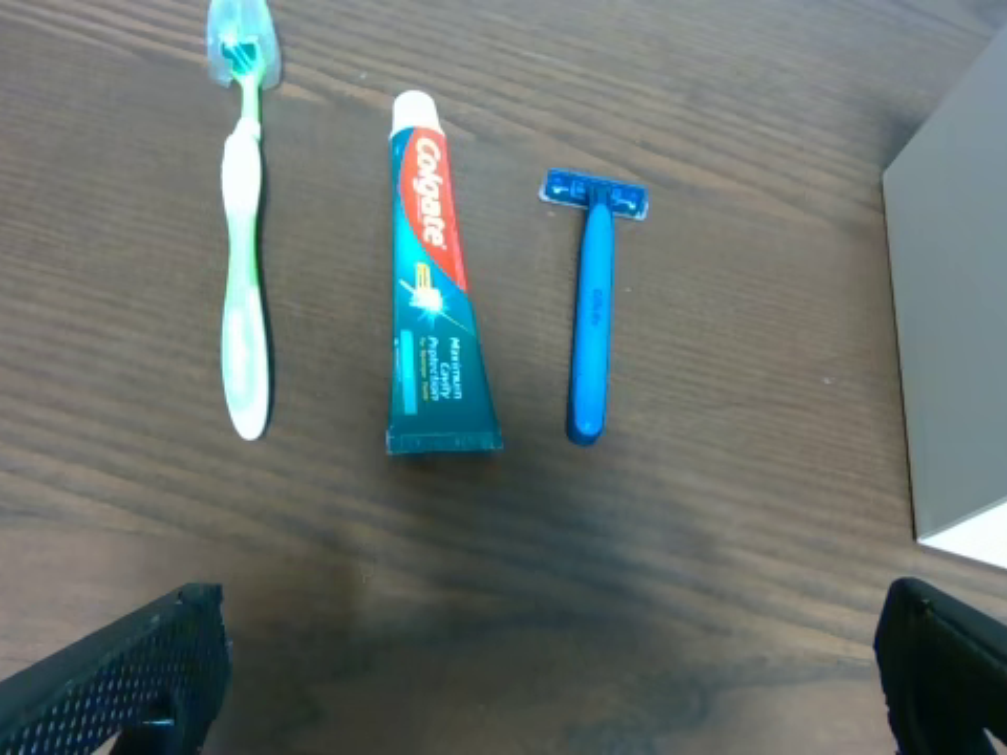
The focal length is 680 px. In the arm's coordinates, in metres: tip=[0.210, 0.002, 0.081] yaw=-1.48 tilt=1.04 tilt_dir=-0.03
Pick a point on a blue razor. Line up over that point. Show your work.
Blue razor: at (607, 198)
Spot straight below the gripper: (456, 705)
Error right in the picture ≈ 0.045 m
Error up in the picture ≈ 0.182 m
Picture right, in the arm's axes = (cos(yaw), sin(yaw)) = (cos(-1.48), sin(-1.48)) = (0.091, -0.996)
Picture up, in the arm's axes = (-sin(yaw), cos(yaw)) = (0.996, 0.091)
Move = error right × picture right + error up × picture up = 0.045 × (0.091, -0.996) + 0.182 × (0.996, 0.091) = (0.185, -0.028) m
Target = tip + move = (0.210, 0.002) + (0.185, -0.028) = (0.395, -0.026) m
Length of the move = √(0.185² + (-0.028)²) = 0.187 m
Lined up before the move (within 0.02 m)? 0.187 ≥ 0.02, so no
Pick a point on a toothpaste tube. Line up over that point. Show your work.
Toothpaste tube: at (443, 420)
Spot straight below the gripper: (456, 705)
Error right in the picture ≈ -0.010 m
Error up in the picture ≈ 0.076 m
Picture right, in the arm's axes = (cos(yaw), sin(yaw)) = (cos(-1.48), sin(-1.48)) = (0.091, -0.996)
Picture up, in the arm's axes = (-sin(yaw), cos(yaw)) = (0.996, 0.091)
Move = error right × picture right + error up × picture up = -0.010 × (0.091, -0.996) + 0.076 × (0.996, 0.091) = (0.075, 0.017) m
Target = tip + move = (0.210, 0.002) + (0.075, 0.017) = (0.285, 0.019) m
Length of the move = √(0.075² + 0.017²) = 0.077 m
Lined up before the move (within 0.02 m)? 0.077 ≥ 0.02, so no
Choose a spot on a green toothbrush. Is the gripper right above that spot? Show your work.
Green toothbrush: at (244, 42)
Spot straight below the gripper: (456, 705)
Error right in the picture ≈ -0.100 m
Error up in the picture ≈ 0.224 m
Picture right, in the arm's axes = (cos(yaw), sin(yaw)) = (cos(-1.48), sin(-1.48)) = (0.091, -0.996)
Picture up, in the arm's axes = (-sin(yaw), cos(yaw)) = (0.996, 0.091)
Move = error right × picture right + error up × picture up = -0.100 × (0.091, -0.996) + 0.224 × (0.996, 0.091) = (0.214, 0.120) m
Target = tip + move = (0.210, 0.002) + (0.214, 0.120) = (0.424, 0.122) m
Length of the move = √(0.214² + 0.120²) = 0.245 m
Lined up (within 0.02 m)? 0.245 ≥ 0.02, so no
